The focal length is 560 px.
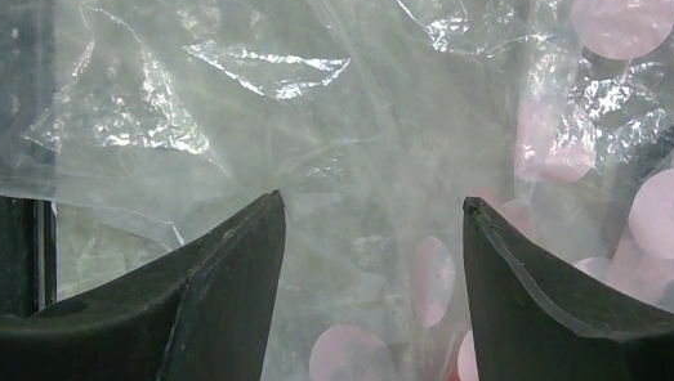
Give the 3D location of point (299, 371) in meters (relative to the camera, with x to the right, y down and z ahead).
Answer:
(-0.013, 0.066, 0.213)

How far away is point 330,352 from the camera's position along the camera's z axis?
213 millimetres

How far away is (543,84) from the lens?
5.71 inches

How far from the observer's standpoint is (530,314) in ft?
0.250

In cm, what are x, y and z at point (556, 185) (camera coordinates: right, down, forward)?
(6.1, -0.1, 15.1)

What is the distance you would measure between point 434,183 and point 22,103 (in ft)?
0.463

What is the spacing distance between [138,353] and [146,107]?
0.135 metres

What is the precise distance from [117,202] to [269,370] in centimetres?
8.0

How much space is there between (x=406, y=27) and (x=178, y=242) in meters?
0.111

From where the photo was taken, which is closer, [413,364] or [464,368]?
[464,368]

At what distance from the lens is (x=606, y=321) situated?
0.069 metres

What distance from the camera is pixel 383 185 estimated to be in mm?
208

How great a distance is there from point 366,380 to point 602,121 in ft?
0.428

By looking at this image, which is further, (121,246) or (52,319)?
(121,246)

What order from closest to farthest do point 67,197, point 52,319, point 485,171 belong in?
point 52,319 → point 67,197 → point 485,171

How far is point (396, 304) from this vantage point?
215 millimetres

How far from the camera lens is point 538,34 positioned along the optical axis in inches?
5.66

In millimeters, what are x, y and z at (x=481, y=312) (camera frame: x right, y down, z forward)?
(30, 25, 116)

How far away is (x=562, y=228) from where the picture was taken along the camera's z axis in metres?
0.156

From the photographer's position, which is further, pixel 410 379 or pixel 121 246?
pixel 410 379

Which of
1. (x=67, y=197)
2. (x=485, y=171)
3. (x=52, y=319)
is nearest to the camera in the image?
(x=52, y=319)

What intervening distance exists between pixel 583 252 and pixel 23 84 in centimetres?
17.9

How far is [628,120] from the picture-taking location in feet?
0.475
